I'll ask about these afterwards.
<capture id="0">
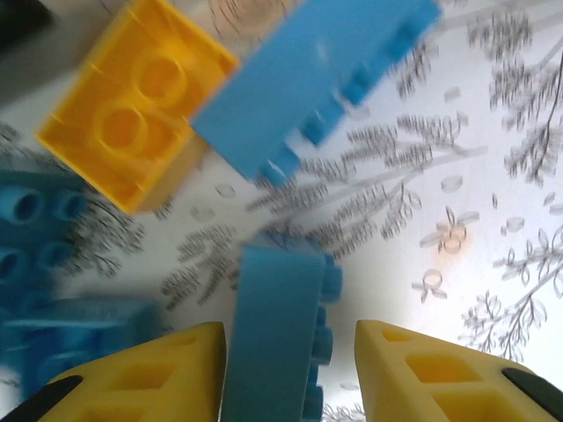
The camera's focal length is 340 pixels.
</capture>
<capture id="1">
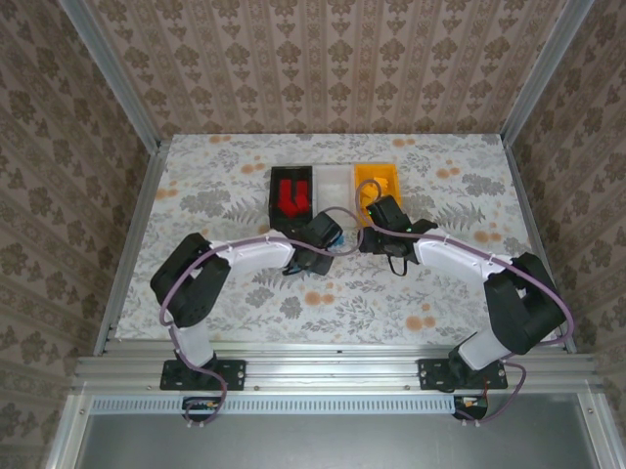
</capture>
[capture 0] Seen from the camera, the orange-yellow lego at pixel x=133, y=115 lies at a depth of 8.6 cm.
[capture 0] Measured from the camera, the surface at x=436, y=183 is 10.6 cm away.
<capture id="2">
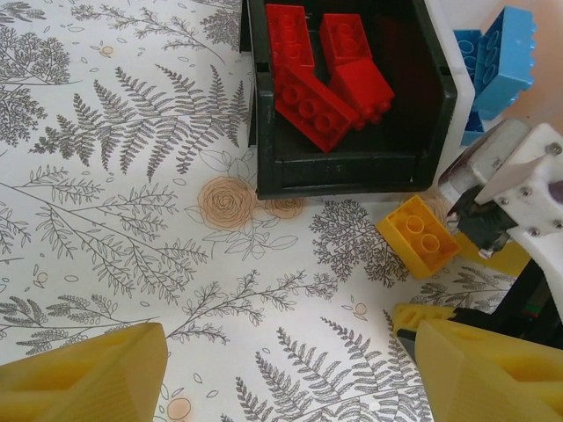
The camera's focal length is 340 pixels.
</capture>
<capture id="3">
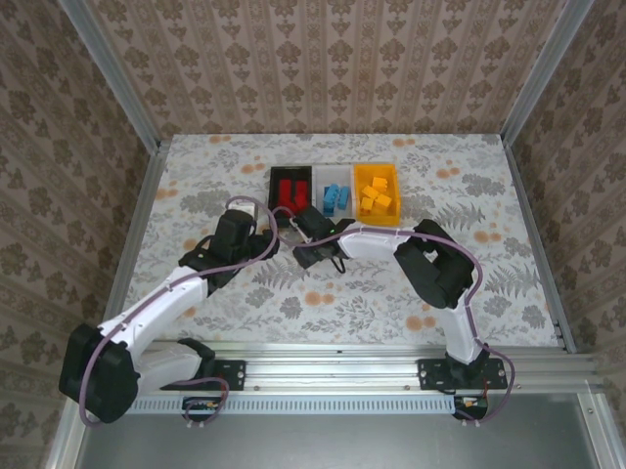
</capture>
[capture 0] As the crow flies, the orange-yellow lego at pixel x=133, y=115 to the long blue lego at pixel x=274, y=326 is 6.2 cm.
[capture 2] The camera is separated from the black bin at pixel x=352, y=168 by 21.9 cm.
